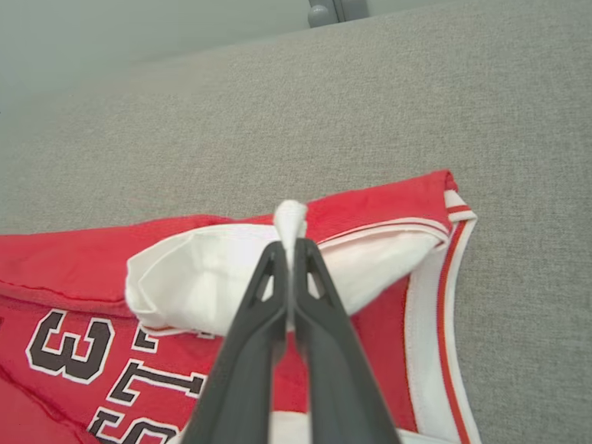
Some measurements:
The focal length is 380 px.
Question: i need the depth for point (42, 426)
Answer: 213 mm

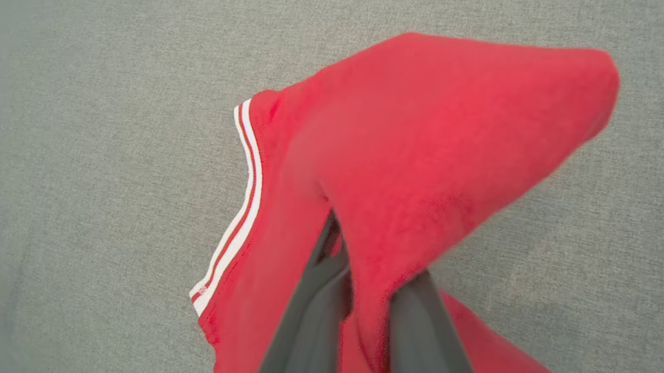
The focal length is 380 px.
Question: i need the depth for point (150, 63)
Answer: 329 mm

